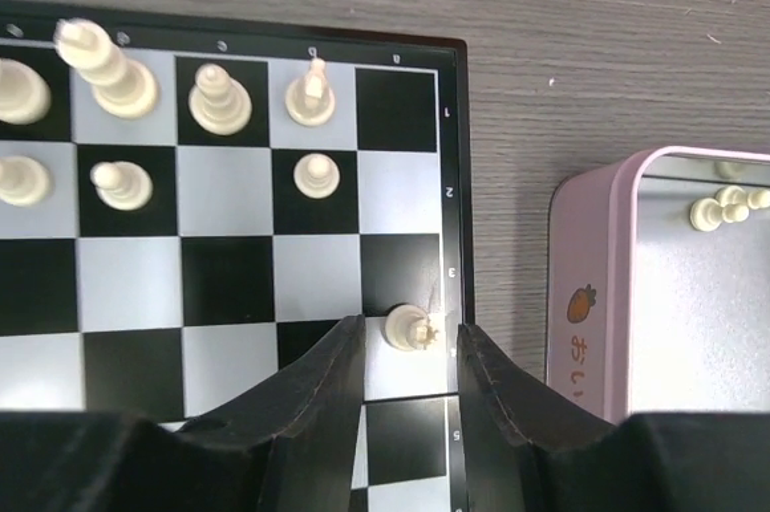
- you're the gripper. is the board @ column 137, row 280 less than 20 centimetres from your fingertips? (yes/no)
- Yes.
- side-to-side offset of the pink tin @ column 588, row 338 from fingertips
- 6.9 centimetres to the right or so.
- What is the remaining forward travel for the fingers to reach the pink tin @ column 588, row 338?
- Still 2.8 centimetres.
